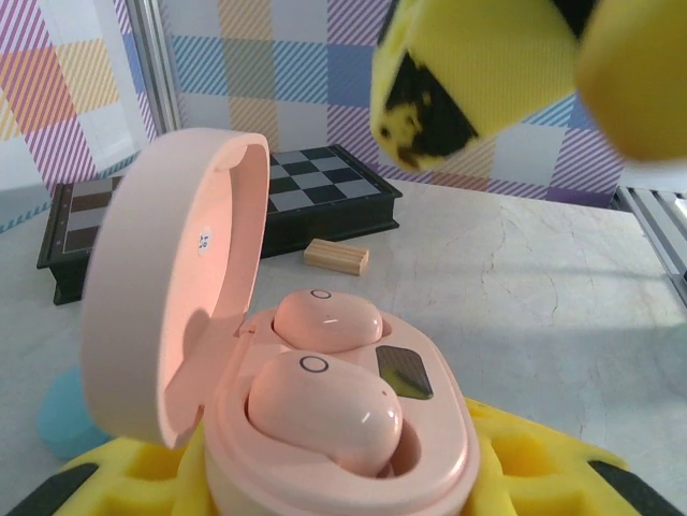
**Question:** Moving straight from the camera at a steady speed, which of the small wooden block at (x=337, y=257) or the lid would be reached sooner?
**Answer:** the lid

**Question:** From the camera's view, which side of the lid should you push, right or left, to slide it toward the small wooden block at (x=337, y=257)?
**Answer:** left

**Question:** Which way would a fan aimed from the lid at the small wooden block at (x=337, y=257) push the air, right or left as seen by the camera?
**Answer:** right

**Question:** Judging sizes from this photo as if everything were the same distance away, would you underestimate or overestimate the size of the small wooden block at (x=337, y=257) relative to the lid?
**Answer:** underestimate

**Question:** Looking from the bottom of the picture upward, is the small wooden block at (x=337, y=257) seen earlier than the seated pink earbud at (x=313, y=402)?
**Answer:** no

**Question:** Should the robot plan a narrower path for the seated pink earbud at (x=313, y=402) than for the small wooden block at (x=337, y=257)?
**Answer:** yes

